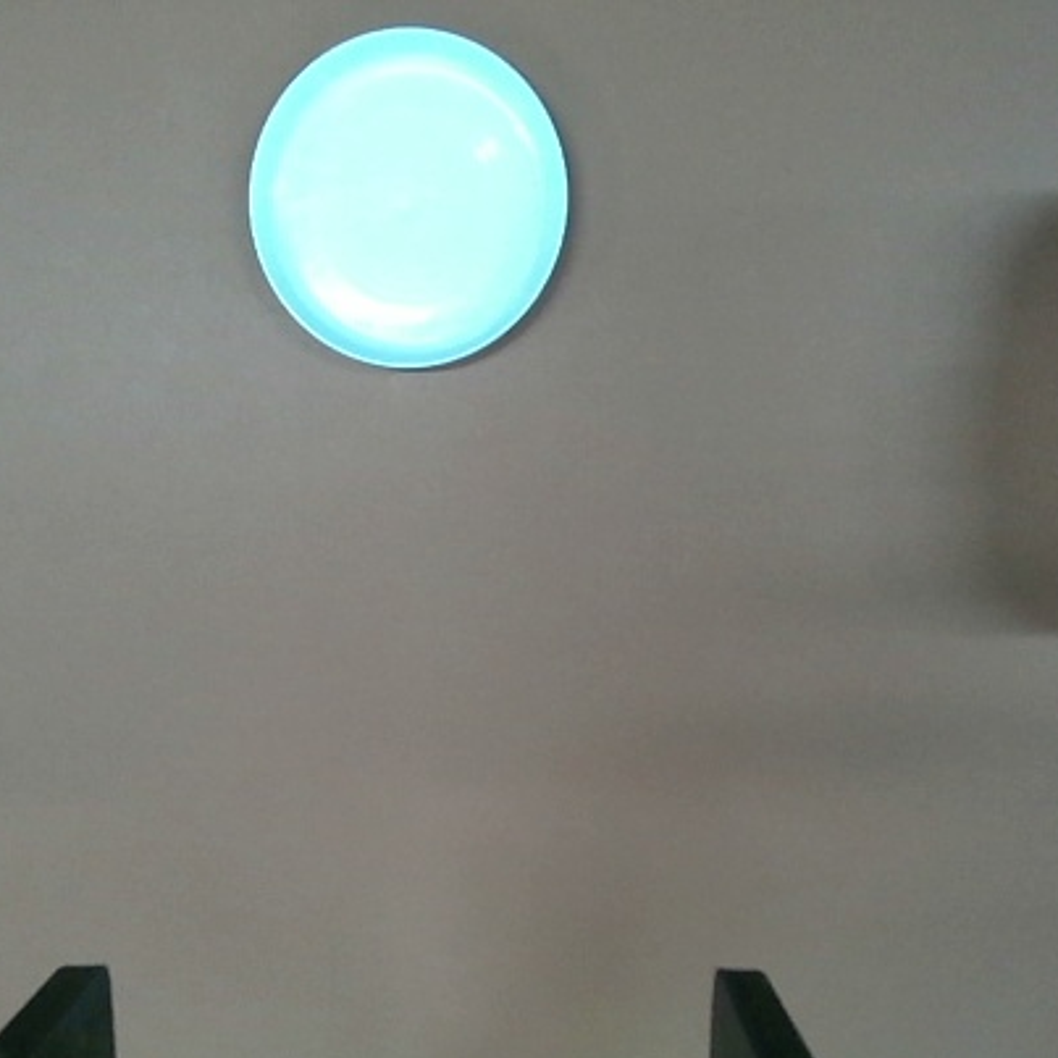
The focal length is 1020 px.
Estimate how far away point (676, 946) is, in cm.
68.5
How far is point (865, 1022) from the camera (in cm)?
68.6
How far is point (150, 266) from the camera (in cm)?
61.9
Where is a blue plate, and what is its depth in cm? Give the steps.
Pixel: (410, 164)
Edges: (250, 198), (565, 198)
Size in the image = 565 - 250 = 315 px
Real size ~ 18.4 cm
Distance from the camera = focal length * real size / size in the image = 1020 * 18.4 / 315 = 59.6 cm
